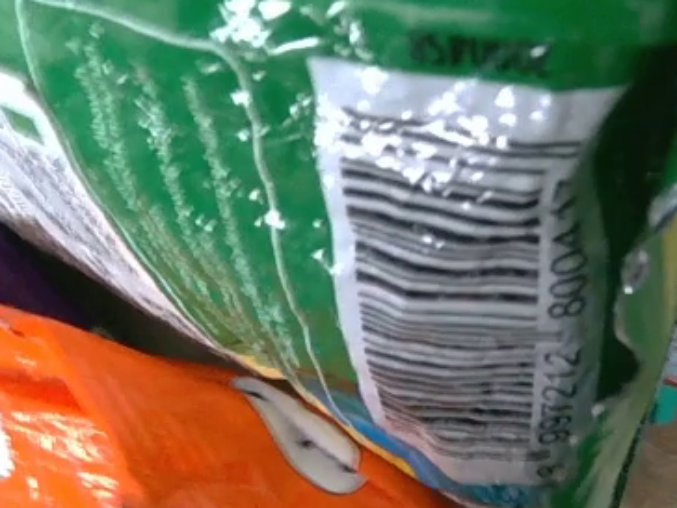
Operator: Who is nearer to the camera, the spot at pixel (287,467) or the spot at pixel (596,440)?
Robot: It's the spot at pixel (596,440).
Operator: Depth of the spot at pixel (504,40) from the viewer? I need it in metres.
Robot: The spot at pixel (504,40) sits about 0.039 m away.
Operator: How far off is the spot at pixel (586,369) from whoever took this picture? I need it in metres.
Robot: That's 0.052 m.
Operator: Need depth of the spot at pixel (118,93) from the camera. I need it in metres.
Robot: Estimated at 0.053 m.
Operator: Let me know the depth of the spot at pixel (30,473). I need it in metres.
Robot: The depth is 0.104 m.
Operator: Estimate how far from the lens the spot at pixel (39,369) is. I need it in metres.
Robot: Depth: 0.097 m.
Operator: What is the true 3D distance from the spot at pixel (30,473) to the spot at pixel (118,93)? I need it in metres.
Robot: Just about 0.071 m.
